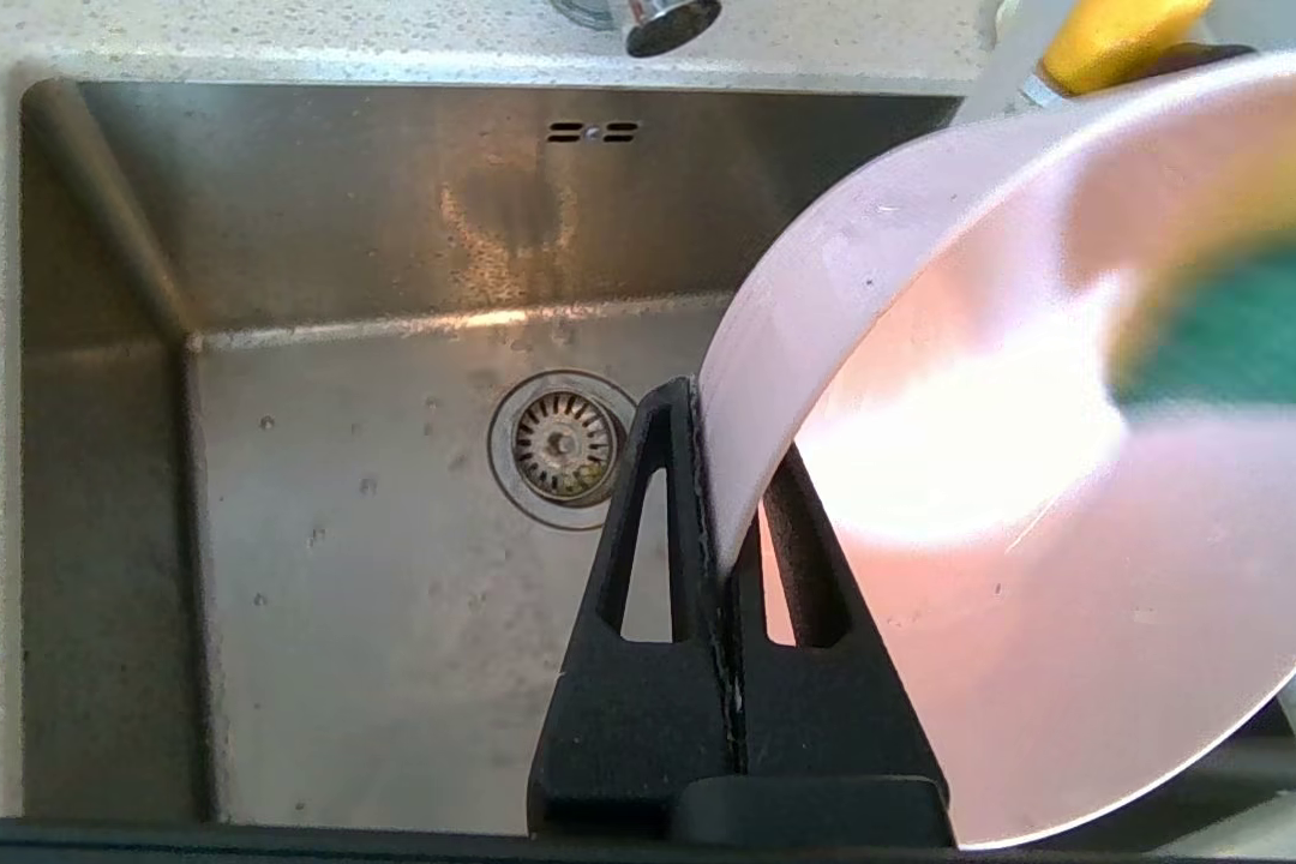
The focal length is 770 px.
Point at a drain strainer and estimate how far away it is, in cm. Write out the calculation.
Location: (564, 415)
Edge pixels: (534, 517), (575, 371)
Apparent size = sqrt((575 - 534)**2 + (517 - 371)**2) = 152 px
Physical size ~ 11.1 cm
Distance from the camera = focal length * physical size / apparent size = 770 * 11.1 / 152 = 56.2 cm
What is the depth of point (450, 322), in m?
0.544
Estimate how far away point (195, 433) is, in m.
0.478
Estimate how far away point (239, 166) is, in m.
0.371
